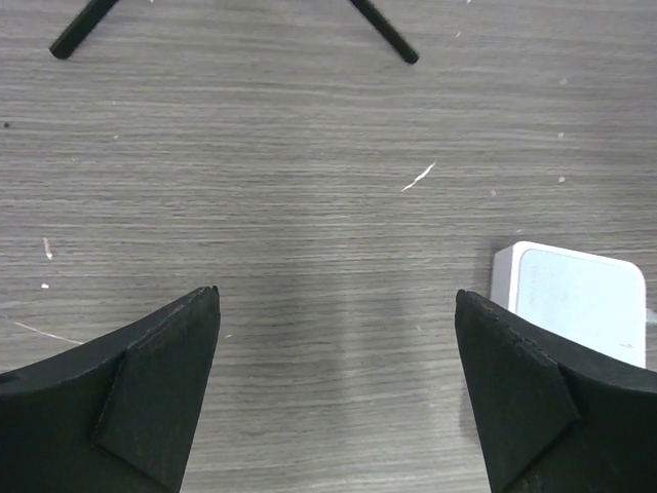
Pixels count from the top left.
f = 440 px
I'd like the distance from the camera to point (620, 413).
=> approx. 61 millimeters
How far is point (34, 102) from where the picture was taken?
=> approx. 226 millimeters
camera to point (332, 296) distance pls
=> approx. 218 millimeters
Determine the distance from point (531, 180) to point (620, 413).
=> approx. 205 millimeters
